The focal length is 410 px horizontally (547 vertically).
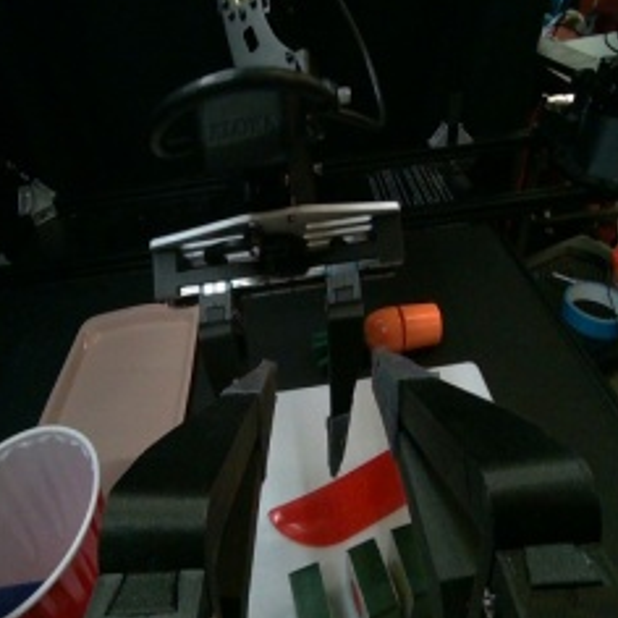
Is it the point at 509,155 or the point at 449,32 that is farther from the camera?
the point at 509,155

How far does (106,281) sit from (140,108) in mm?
224

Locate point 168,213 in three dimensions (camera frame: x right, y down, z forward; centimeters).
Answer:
(-22.2, -11.3, 63.8)

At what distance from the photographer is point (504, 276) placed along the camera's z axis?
0.487m

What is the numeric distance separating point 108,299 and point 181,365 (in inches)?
6.42

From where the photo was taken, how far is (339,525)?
30.7cm

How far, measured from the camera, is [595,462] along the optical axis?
326mm

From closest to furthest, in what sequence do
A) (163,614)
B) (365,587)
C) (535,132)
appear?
(163,614)
(365,587)
(535,132)

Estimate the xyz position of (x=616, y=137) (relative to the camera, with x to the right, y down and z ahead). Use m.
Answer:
(0.438, -0.183, 0.573)

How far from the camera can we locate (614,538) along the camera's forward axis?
0.289 metres

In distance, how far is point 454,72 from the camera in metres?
0.654

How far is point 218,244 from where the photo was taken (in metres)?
0.215

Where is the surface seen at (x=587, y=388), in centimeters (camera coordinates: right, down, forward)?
(25.9, 5.6, 37.3)

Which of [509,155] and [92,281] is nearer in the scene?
[92,281]

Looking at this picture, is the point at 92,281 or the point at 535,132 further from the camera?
the point at 535,132

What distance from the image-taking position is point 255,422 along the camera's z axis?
0.113 m

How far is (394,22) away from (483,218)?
0.263 m

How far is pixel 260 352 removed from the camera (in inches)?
17.18

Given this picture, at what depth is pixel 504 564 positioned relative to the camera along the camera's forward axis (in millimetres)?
69

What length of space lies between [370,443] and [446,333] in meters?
0.142

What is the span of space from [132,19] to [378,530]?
60.3 centimetres

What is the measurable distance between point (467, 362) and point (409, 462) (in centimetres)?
31.4

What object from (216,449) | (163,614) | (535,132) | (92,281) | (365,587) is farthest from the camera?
(535,132)
